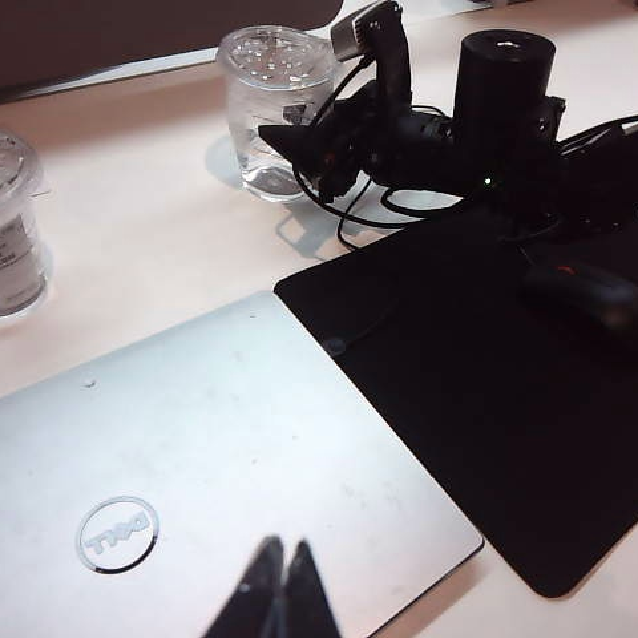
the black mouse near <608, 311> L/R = Right
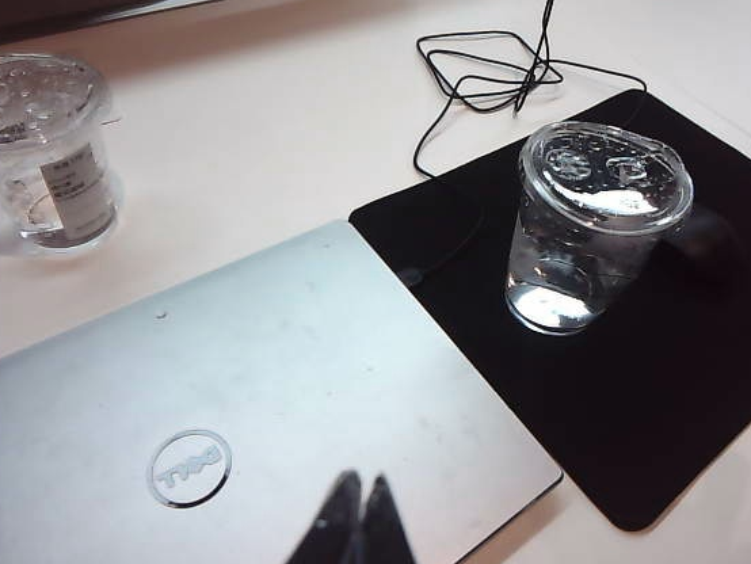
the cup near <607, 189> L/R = Right
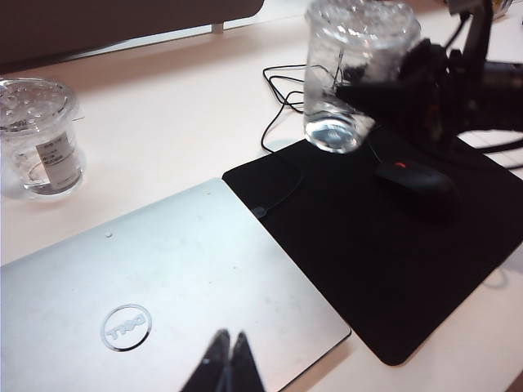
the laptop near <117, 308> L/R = Left
